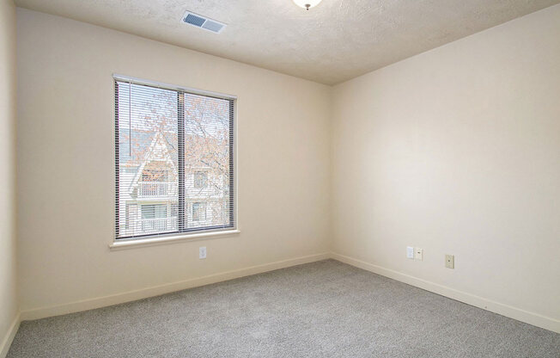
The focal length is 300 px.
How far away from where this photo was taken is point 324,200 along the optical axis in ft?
13.9

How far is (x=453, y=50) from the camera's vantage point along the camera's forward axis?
2.88 metres

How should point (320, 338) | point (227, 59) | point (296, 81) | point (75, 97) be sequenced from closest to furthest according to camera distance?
point (320, 338)
point (75, 97)
point (227, 59)
point (296, 81)

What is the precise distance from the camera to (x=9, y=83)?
83.2 inches

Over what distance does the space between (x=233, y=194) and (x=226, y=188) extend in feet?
0.36

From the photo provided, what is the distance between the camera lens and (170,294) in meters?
2.90

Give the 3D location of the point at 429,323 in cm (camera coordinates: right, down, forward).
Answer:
(118, 114, 235)

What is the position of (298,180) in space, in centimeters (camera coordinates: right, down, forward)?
(25, 2, 395)

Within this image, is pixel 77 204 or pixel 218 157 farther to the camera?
pixel 218 157

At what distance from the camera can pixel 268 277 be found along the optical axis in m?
3.42

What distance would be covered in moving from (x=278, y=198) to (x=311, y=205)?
0.56 meters

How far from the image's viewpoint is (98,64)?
2.63m

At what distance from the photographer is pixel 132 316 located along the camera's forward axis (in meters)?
2.45

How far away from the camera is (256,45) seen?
9.74 feet

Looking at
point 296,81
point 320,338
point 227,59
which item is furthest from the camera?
point 296,81

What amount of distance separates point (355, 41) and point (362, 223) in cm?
214

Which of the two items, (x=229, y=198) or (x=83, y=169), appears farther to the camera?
(x=229, y=198)

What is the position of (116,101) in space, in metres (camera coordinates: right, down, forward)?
(-1.51, -0.72, 2.75)

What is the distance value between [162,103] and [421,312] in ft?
10.1

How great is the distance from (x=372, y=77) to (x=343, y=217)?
1.84 meters

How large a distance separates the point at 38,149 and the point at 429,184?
11.8 ft

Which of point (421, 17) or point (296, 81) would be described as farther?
point (296, 81)

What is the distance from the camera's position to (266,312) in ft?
8.31
